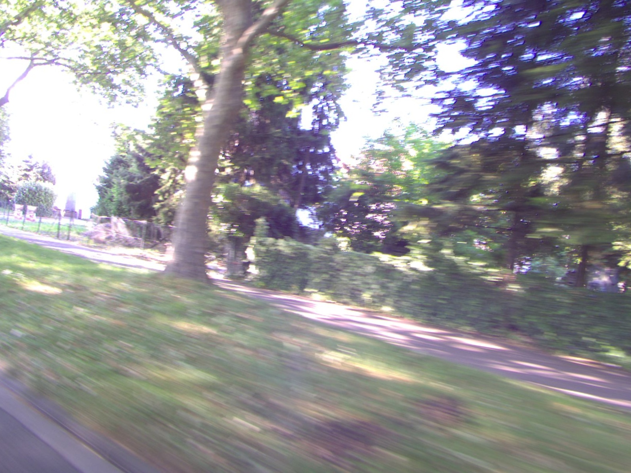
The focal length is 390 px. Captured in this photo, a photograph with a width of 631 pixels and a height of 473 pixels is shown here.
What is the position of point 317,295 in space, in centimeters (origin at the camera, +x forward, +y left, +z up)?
(1196, -7, -176)

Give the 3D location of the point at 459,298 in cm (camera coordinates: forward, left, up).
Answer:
(993, -372, -155)

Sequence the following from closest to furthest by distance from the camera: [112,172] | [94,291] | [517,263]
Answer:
[94,291] < [517,263] < [112,172]

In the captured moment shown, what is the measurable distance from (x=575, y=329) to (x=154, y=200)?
76.5 feet

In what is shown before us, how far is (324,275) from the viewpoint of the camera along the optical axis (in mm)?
11995

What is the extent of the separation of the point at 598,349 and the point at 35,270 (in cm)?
1204

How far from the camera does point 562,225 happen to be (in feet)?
24.4

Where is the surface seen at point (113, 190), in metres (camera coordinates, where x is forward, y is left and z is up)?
(30.65, 15.61, 3.41)

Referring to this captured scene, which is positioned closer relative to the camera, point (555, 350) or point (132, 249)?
point (555, 350)

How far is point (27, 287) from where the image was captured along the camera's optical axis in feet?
20.8

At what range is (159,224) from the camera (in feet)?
72.5

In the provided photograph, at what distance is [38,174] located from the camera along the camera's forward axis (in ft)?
157

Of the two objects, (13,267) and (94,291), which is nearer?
(94,291)

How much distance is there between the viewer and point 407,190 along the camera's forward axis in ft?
74.0

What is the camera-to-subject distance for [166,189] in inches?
884

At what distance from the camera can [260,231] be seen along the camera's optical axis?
1336cm

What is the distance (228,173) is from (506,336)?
39.9 ft

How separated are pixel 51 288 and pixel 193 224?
8.31 ft

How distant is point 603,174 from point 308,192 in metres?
14.6

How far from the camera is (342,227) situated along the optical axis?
63.1 ft

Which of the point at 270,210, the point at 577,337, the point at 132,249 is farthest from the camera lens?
the point at 132,249

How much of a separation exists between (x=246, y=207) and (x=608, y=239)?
1002cm

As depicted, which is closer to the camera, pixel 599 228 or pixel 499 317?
pixel 599 228
